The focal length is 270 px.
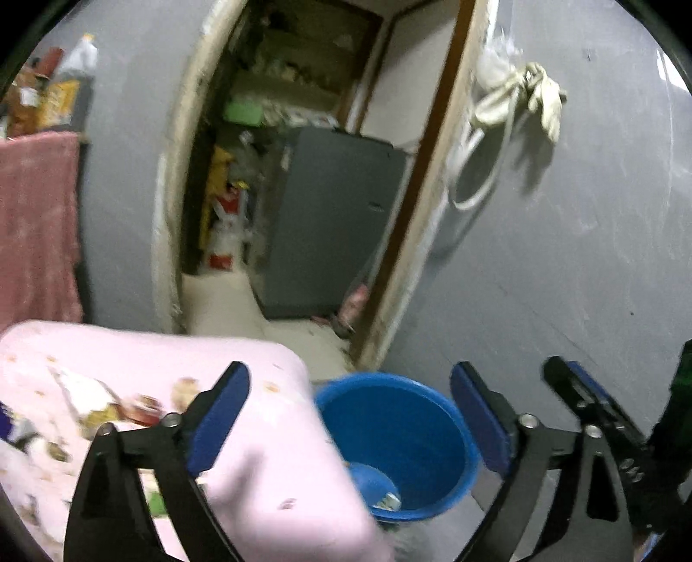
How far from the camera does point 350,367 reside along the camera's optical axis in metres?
1.058

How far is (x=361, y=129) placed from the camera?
1.509 meters

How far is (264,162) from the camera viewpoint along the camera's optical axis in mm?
1272

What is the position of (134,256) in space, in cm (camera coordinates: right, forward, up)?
(-50.7, 47.7, 8.2)

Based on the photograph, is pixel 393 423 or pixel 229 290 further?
pixel 229 290

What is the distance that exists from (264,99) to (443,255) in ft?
5.037

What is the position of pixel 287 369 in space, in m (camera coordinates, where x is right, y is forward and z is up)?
(-0.067, 0.281, -0.087)

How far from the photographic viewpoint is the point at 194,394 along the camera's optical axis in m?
0.181

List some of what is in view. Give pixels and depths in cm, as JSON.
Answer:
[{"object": "blue tub", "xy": [407, 389], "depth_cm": 43.8}]

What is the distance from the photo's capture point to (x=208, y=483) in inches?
5.46

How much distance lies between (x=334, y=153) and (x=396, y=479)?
3.404 ft

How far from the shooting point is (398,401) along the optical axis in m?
0.446

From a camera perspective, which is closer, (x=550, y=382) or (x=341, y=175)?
(x=550, y=382)

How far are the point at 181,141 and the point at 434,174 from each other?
0.681m

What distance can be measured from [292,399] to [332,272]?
938 mm

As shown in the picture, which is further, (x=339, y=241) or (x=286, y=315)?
(x=286, y=315)

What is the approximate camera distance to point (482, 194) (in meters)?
0.656

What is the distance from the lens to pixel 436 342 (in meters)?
0.857
